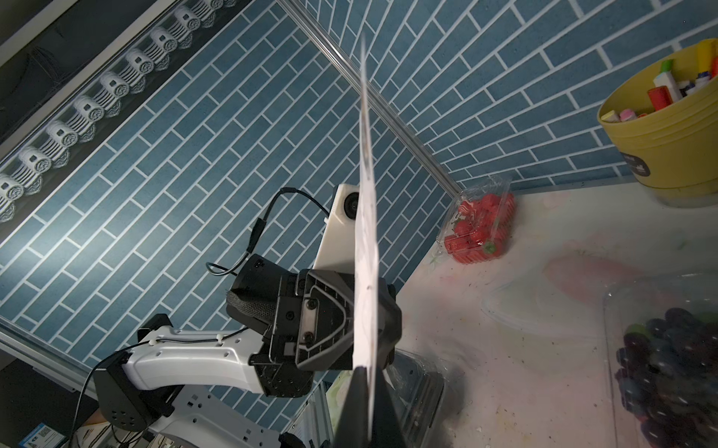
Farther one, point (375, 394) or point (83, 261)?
Point (83, 261).
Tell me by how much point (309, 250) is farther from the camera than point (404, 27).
Approximately 21.9 cm.
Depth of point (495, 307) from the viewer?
Approximately 46.9 cm.
